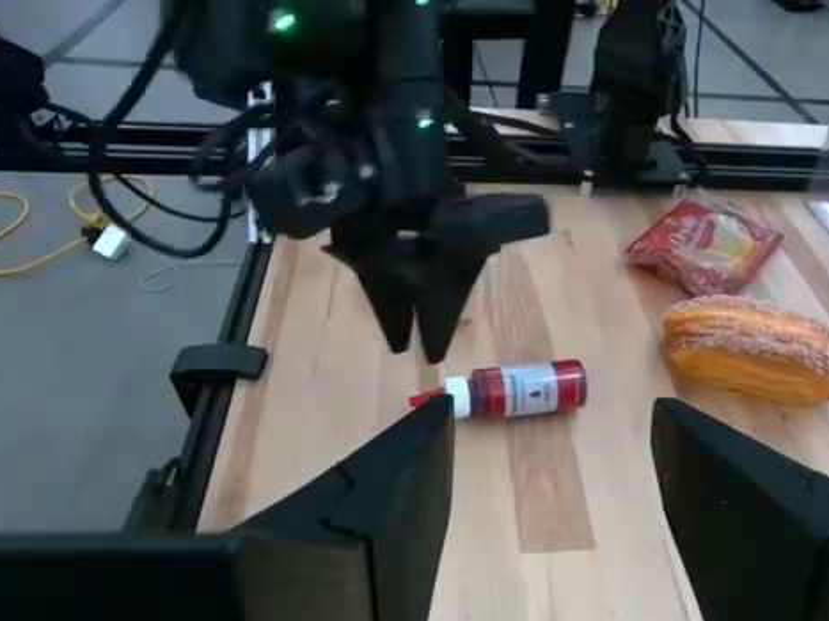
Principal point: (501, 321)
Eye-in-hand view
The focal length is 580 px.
1. Could you estimate the x, y, z coordinates of the small sauce bottle relative to the camera? I'd like them in centimetres, and the axes are x right, y up, z backward.
(2.1, -4.4, -38.7)
2. where's the bread roll relative to the fingertips? xyz in centimetres, axes x right, y up, z backward
(16.3, 0.2, -29.9)
